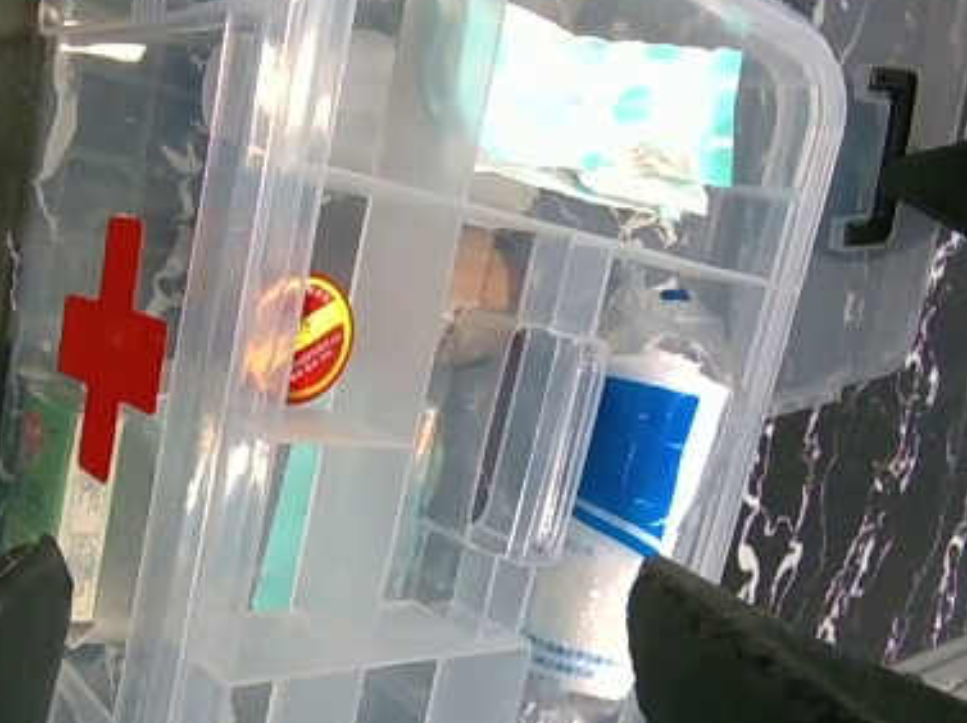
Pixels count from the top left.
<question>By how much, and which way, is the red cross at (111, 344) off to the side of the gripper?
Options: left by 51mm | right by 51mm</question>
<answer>left by 51mm</answer>
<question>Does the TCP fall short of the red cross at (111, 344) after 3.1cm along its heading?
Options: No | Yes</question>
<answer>Yes</answer>
